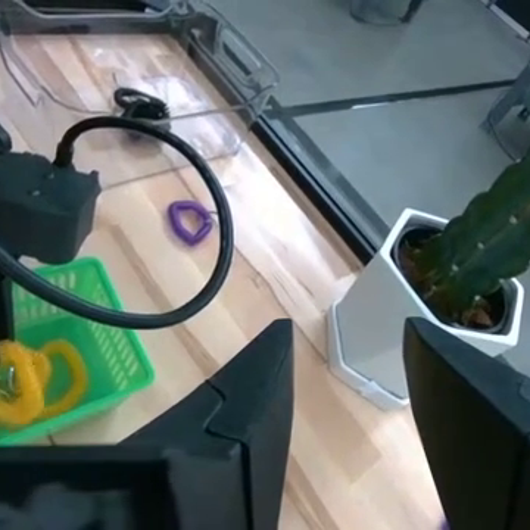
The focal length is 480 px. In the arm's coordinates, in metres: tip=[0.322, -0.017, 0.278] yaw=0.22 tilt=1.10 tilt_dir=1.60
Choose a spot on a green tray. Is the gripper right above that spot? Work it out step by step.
Green tray: pixel (115, 365)
Where the gripper would land: below the picture
Error right in the picture ≈ -0.070 m
Error up in the picture ≈ 0.117 m
Picture right, in the arm's axes = (cos(yaw), sin(yaw)) = (cos(0.22), sin(0.22)) = (0.976, 0.218)
Picture up, in the arm's axes = (-sin(yaw), cos(yaw)) = (-0.218, 0.976)
Move = error right * picture right + error up * picture up = -0.070 * (0.976, 0.218) + 0.117 * (-0.218, 0.976) = (-0.094, 0.099) m
Target = tip + move = (0.322, -0.017) + (-0.094, 0.099) = (0.228, 0.082) m
Distance to move = sqrt((-0.094)^2 + 0.099^2) = 0.137 m
Lined up (within 0.02 m)? 0.137 >= 0.02, so no
